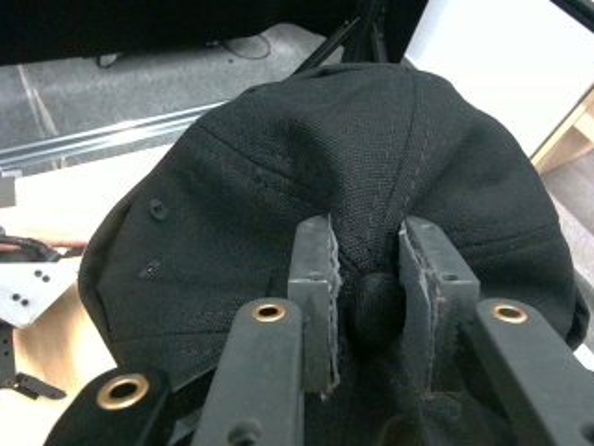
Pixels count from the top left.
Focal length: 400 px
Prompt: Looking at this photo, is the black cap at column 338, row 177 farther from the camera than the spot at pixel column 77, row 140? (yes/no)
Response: No.

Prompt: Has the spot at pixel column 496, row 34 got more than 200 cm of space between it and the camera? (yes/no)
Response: No.

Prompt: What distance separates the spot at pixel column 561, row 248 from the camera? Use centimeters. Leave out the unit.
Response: 14.6

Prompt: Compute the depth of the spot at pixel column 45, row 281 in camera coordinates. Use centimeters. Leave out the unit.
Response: 32.4

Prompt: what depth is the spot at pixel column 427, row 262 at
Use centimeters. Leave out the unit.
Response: 8.7

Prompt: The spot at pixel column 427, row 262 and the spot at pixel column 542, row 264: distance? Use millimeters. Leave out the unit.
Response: 80

